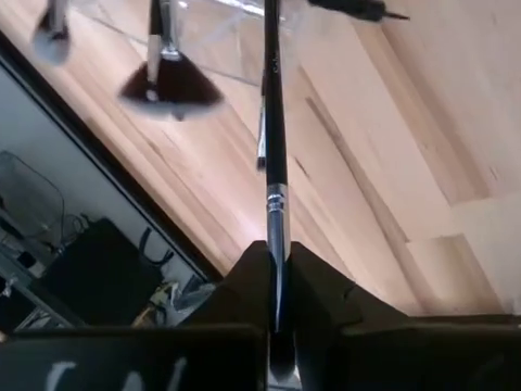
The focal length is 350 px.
In the wrist cam view, is the silver ferrule at (274, 234) up or down from where the gripper points, and by how much?
Answer: Up by 1.4 centimetres.
I want to know how far the silver ferrule at (274, 234) is from the camera.
Answer: 9.4 centimetres.
